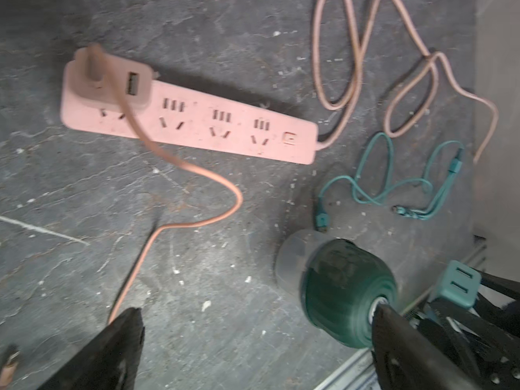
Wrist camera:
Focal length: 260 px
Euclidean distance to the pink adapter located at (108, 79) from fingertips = 14.1cm
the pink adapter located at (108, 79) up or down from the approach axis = up
